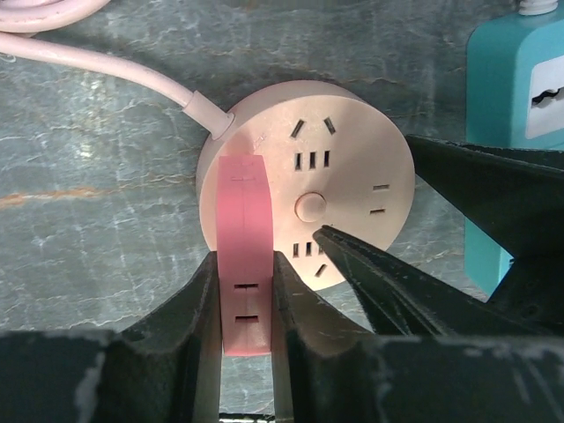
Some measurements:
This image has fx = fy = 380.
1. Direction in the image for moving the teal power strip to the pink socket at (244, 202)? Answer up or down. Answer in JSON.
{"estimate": "down"}
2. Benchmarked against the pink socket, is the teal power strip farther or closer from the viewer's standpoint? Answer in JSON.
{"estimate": "farther"}
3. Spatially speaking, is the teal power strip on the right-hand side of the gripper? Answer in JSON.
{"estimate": true}
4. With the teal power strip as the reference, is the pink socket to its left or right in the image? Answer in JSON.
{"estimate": "left"}
